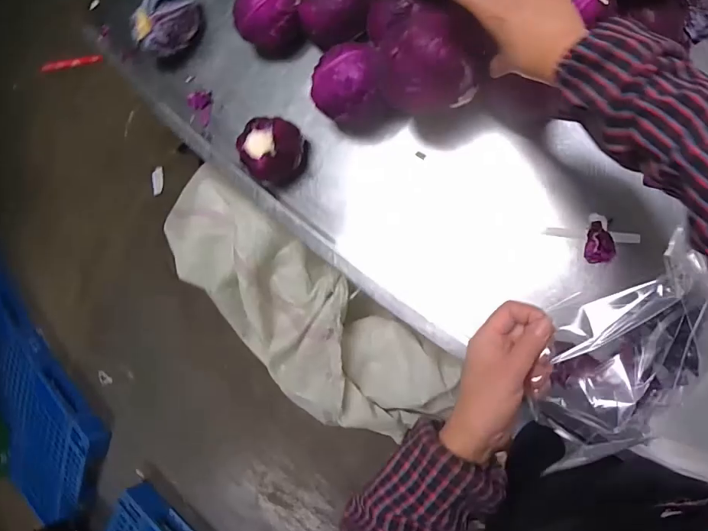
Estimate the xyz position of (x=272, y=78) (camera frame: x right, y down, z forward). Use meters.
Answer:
(-0.136, -0.277, 0.677)

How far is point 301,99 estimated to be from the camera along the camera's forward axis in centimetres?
66.1

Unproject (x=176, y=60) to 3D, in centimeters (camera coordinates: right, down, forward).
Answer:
(-33.3, -34.0, 73.4)

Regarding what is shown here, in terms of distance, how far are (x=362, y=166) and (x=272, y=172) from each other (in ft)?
0.39

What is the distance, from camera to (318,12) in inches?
21.57

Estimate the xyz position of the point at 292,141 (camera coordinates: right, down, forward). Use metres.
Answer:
(-0.084, -0.155, 0.590)

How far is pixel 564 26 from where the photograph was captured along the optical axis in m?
0.30

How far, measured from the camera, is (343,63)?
517 mm

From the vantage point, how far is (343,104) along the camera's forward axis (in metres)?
0.54

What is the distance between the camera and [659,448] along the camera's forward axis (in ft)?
1.42

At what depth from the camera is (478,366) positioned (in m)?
0.35

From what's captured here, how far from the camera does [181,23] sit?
657 mm

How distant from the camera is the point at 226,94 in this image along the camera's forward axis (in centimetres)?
69.7
